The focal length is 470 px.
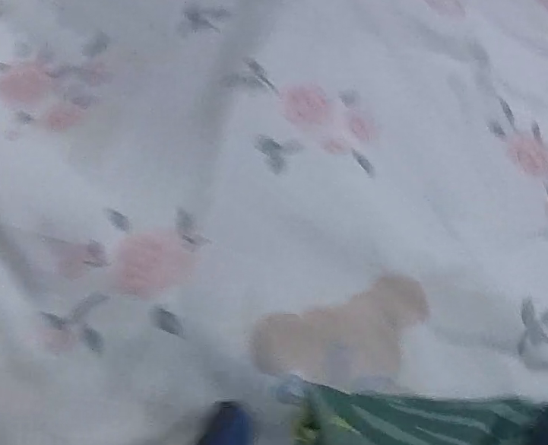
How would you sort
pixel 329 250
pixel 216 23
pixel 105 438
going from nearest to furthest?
pixel 105 438 < pixel 329 250 < pixel 216 23

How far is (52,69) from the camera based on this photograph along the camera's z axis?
0.525 ft

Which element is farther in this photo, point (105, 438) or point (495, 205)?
point (495, 205)

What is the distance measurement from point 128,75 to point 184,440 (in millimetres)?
121

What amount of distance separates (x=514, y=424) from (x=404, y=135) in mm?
99

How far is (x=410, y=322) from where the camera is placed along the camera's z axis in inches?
5.07

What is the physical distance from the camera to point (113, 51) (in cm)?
16.3

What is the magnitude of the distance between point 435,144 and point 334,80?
42 millimetres

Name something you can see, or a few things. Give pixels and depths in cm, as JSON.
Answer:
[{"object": "floral bedsheet", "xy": [312, 104], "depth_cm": 15.6}]

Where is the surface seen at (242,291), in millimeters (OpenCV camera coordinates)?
(-9, 19, 130)

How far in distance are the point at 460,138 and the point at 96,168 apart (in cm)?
12.4

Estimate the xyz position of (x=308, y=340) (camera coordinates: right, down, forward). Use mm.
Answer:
(9, 32, 126)

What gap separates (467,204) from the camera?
145mm

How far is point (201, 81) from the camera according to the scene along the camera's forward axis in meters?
0.16

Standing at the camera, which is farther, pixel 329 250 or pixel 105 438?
pixel 329 250

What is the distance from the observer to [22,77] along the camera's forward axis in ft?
0.52

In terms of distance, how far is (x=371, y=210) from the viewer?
142mm

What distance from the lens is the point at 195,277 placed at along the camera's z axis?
0.13 m
